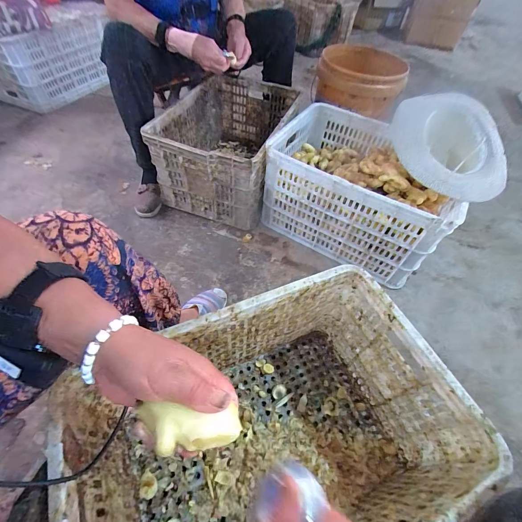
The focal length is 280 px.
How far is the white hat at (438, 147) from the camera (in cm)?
75.3
